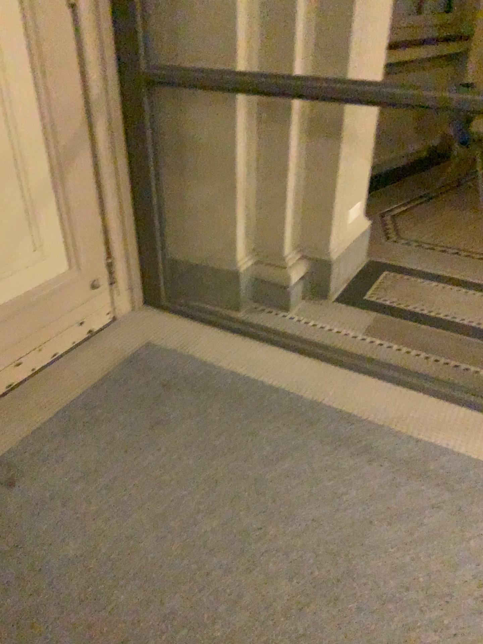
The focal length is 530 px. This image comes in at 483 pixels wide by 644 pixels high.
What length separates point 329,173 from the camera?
2670mm

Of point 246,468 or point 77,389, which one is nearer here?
point 246,468

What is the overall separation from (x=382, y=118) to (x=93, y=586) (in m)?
4.20

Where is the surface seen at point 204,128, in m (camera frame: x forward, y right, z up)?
(2.46, -0.17, 0.86)

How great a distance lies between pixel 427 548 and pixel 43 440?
54.8 inches

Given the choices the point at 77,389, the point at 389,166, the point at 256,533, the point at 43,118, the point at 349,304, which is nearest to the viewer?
the point at 256,533

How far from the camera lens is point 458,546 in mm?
1617

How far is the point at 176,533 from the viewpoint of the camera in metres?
1.66

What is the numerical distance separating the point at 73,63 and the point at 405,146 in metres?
3.46

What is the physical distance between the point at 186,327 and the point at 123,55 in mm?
1257

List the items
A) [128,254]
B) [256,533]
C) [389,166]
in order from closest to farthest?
[256,533]
[128,254]
[389,166]

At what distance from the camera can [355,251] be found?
3.22m

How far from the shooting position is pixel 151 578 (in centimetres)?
153

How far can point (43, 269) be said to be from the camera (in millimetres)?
2236

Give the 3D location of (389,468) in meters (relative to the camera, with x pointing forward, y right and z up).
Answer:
(1.89, 0.53, -0.54)

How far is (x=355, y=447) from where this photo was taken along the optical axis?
198 cm

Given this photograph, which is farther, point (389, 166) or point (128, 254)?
point (389, 166)

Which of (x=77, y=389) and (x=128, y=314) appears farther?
(x=128, y=314)

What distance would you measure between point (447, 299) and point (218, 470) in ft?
5.70

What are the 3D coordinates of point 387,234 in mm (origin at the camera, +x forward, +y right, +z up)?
(3754, 1036, 571)

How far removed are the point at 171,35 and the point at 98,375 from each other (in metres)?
1.51

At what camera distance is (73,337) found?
98.3 inches

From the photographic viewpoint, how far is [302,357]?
2469mm
